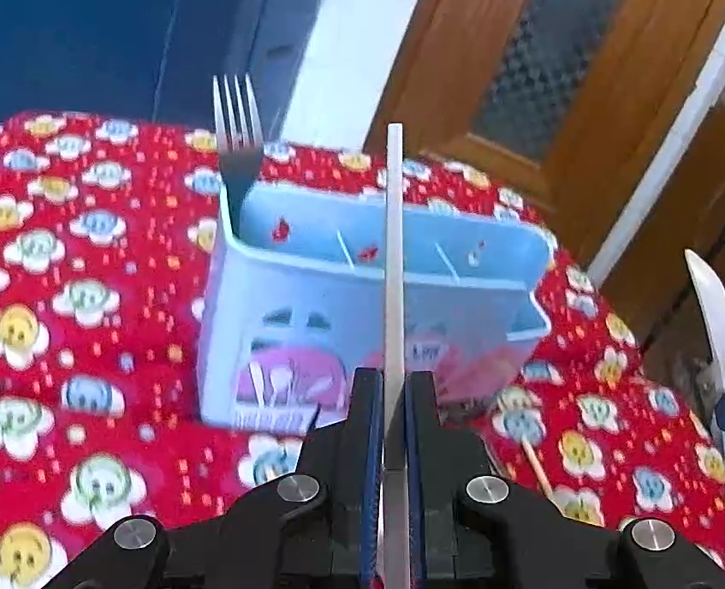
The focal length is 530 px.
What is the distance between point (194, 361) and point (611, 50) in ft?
4.925

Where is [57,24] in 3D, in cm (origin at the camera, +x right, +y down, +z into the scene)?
(-44.9, -37.3, 59.7)

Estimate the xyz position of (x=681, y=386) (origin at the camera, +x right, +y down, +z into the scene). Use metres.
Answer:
(0.383, 0.120, 0.553)

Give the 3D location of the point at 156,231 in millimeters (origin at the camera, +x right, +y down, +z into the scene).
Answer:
(-149, -43, 358)

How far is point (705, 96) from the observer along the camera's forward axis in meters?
1.243

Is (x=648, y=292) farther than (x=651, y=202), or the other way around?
(x=651, y=202)

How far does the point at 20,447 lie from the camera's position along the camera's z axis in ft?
0.681

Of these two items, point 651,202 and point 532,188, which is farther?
point 532,188

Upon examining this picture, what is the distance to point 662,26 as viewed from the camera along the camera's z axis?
121.3 cm

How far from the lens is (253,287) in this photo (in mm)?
215

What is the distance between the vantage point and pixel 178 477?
23.2 centimetres

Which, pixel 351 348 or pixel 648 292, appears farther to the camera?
pixel 648 292

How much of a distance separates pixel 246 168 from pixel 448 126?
1448 mm

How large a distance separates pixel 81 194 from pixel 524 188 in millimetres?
1484

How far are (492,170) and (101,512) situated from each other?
1.591 metres

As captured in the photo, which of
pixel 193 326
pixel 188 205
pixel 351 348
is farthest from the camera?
pixel 188 205

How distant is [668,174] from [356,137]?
1.012m

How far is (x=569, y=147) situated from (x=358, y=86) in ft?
2.305

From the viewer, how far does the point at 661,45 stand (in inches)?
49.08

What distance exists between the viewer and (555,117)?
1.479m

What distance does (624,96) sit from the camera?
1.366 meters

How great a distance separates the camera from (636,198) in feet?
4.940

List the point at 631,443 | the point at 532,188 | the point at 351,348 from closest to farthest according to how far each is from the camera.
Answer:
the point at 351,348 → the point at 631,443 → the point at 532,188
